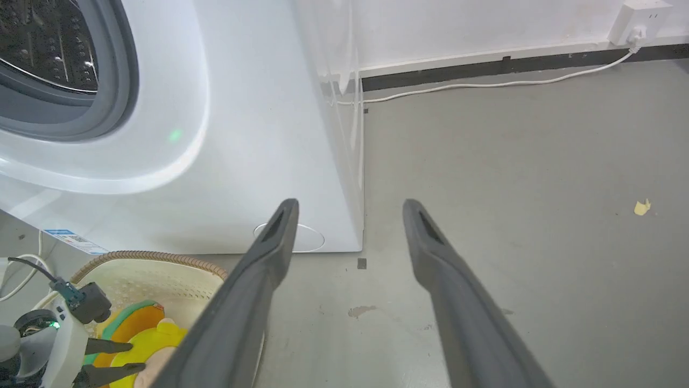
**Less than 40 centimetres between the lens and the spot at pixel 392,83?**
no

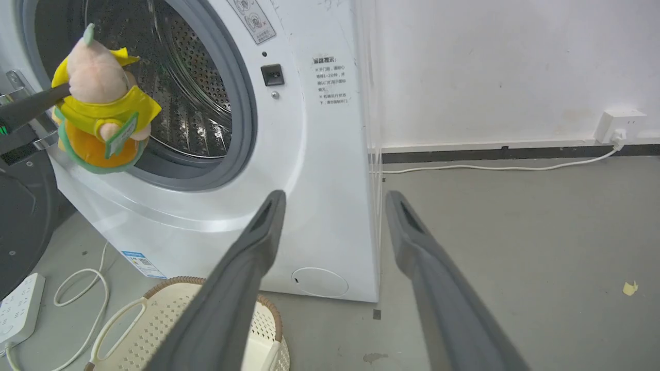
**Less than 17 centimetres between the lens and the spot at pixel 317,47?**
no

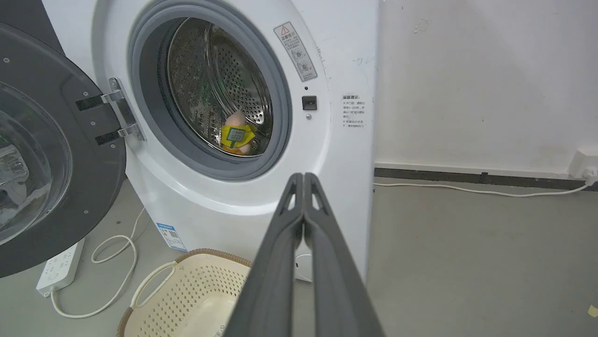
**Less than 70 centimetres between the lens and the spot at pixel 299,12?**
yes

